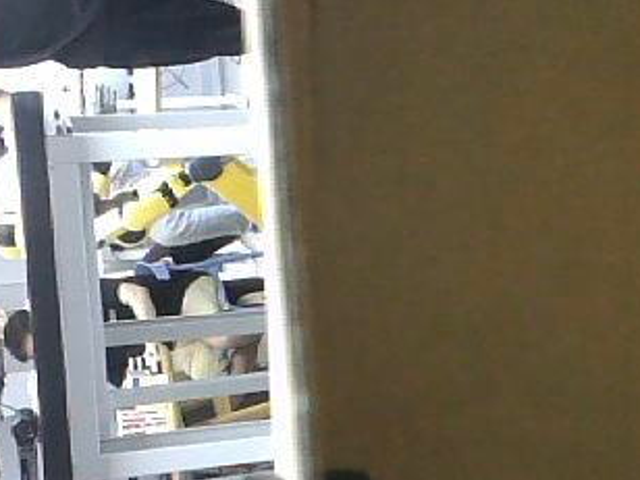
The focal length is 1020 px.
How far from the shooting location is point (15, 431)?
2206 millimetres

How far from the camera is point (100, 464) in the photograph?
1.724 metres

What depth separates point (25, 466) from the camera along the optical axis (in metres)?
2.150

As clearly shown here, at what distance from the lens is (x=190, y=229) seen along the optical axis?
3.644m

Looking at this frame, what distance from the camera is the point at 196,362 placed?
3.592 meters

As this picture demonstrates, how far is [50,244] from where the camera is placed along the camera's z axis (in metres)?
1.635

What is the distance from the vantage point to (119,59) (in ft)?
9.070

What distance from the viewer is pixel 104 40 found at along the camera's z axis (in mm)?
2710

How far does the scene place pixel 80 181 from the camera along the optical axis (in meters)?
1.642
